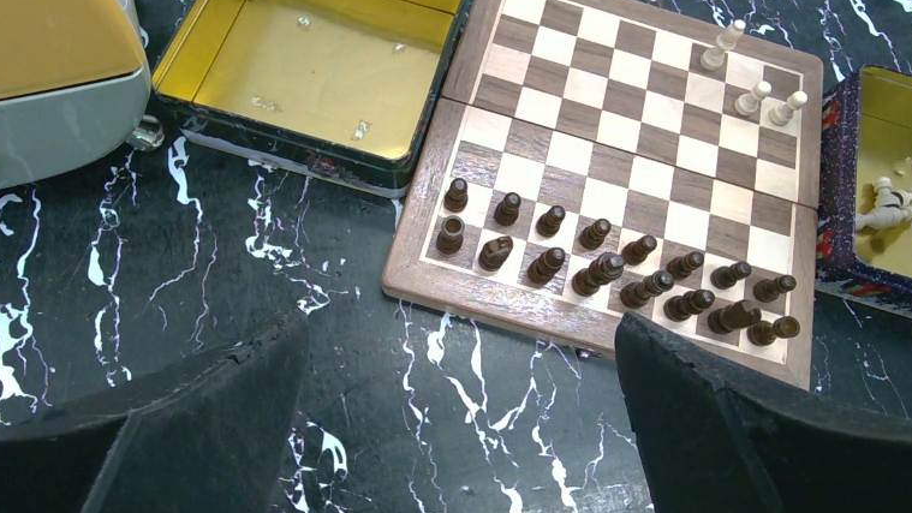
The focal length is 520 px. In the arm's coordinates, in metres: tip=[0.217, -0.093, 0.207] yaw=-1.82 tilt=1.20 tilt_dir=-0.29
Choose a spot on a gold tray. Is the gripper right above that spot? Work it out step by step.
Gold tray: pixel (307, 47)
Spot straight below the gripper: (426, 382)
Error right in the picture ≈ -0.099 m
Error up in the picture ≈ 0.248 m
Picture right, in the arm's axes = (cos(yaw), sin(yaw)) = (cos(-1.82), sin(-1.82)) = (-0.247, -0.969)
Picture up, in the arm's axes = (-sin(yaw), cos(yaw)) = (0.969, -0.247)
Move = error right × picture right + error up × picture up = -0.099 × (-0.247, -0.969) + 0.248 × (0.969, -0.247) = (0.265, 0.035) m
New position = tip + move = (0.217, -0.093) + (0.265, 0.035) = (0.482, -0.058) m
Length of the move = √(0.265² + 0.035²) = 0.267 m
Lined up (within 0.02 m)? 0.267 ≥ 0.02, so no
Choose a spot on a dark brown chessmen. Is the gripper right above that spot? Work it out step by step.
Dark brown chessmen: pixel (766, 332)
Spot straight below the gripper: (426, 382)
Error right in the picture ≈ 0.216 m
Error up in the picture ≈ 0.031 m
Picture right, in the arm's axes = (cos(yaw), sin(yaw)) = (cos(-1.82), sin(-1.82)) = (-0.247, -0.969)
Picture up, in the arm's axes = (-sin(yaw), cos(yaw)) = (0.969, -0.247)
Move = error right × picture right + error up × picture up = 0.216 × (-0.247, -0.969) + 0.031 × (0.969, -0.247) = (-0.023, -0.217) m
New position = tip + move = (0.217, -0.093) + (-0.023, -0.217) = (0.194, -0.310) m
Length of the move = √((-0.023)² + (-0.217)²) = 0.218 m
Lined up (within 0.02 m)? 0.218 ≥ 0.02, so no
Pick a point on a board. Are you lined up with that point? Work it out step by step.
Board: pixel (589, 123)
Spot straight below the gripper: (426, 382)
Error right in the picture ≈ 0.111 m
Error up in the picture ≈ 0.183 m
Picture right, in the arm's axes = (cos(yaw), sin(yaw)) = (cos(-1.82), sin(-1.82)) = (-0.247, -0.969)
Picture up, in the arm's axes = (-sin(yaw), cos(yaw)) = (0.969, -0.247)
Move = error right × picture right + error up × picture up = 0.111 × (-0.247, -0.969) + 0.183 × (0.969, -0.247) = (0.150, -0.153) m
New position = tip + move = (0.217, -0.093) + (0.150, -0.153) = (0.367, -0.246) m
Length of the move = √(0.150² + (-0.153)²) = 0.214 m
Lined up (within 0.02 m)? 0.214 ≥ 0.02, so no
